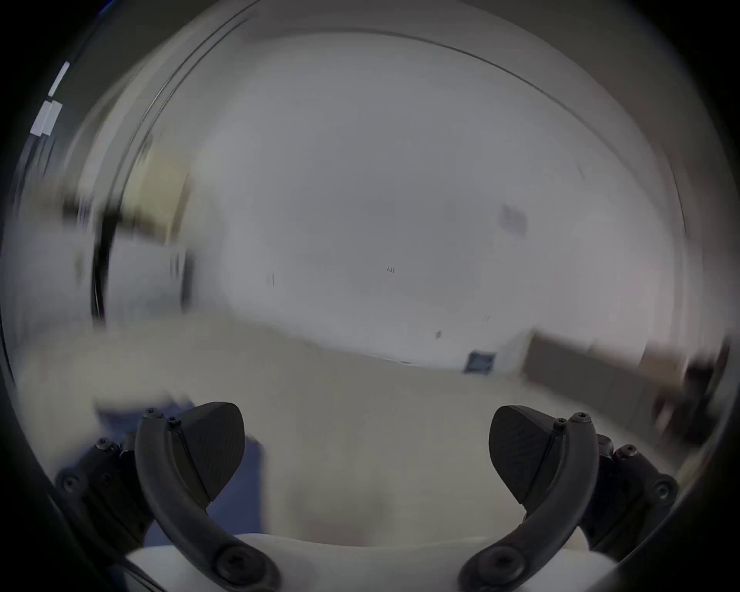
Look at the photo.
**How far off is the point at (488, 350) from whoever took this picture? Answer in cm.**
118.0 cm.

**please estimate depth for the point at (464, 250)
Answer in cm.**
114.7 cm.

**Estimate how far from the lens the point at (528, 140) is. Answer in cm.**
109.0 cm.

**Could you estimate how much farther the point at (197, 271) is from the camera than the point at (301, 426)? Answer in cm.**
68.9 cm.

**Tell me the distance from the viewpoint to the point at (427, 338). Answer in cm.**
117.3 cm.

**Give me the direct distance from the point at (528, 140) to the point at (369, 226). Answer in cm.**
145.5 cm.

